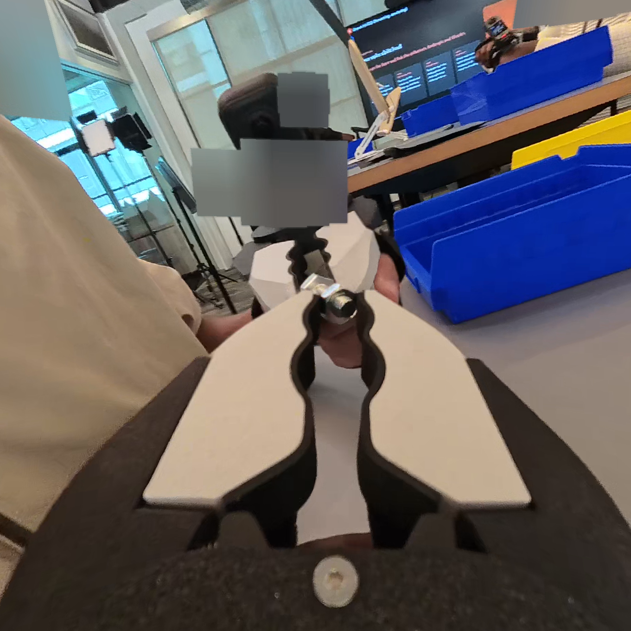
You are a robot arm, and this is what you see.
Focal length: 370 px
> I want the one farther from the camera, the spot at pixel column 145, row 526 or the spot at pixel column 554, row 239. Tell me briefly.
It would be the spot at pixel column 554, row 239.
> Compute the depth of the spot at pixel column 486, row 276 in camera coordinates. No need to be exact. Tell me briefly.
Roughly 37 cm.
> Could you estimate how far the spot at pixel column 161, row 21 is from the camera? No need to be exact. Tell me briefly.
Maybe 414 cm.
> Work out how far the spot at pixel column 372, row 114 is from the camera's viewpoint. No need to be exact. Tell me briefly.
Looks like 355 cm.
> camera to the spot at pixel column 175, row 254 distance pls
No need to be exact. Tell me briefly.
It's about 459 cm away.
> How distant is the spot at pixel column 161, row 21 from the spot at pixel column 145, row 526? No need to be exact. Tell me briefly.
About 536 cm, straight-line.
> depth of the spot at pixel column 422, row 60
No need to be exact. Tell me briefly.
Estimated at 342 cm.
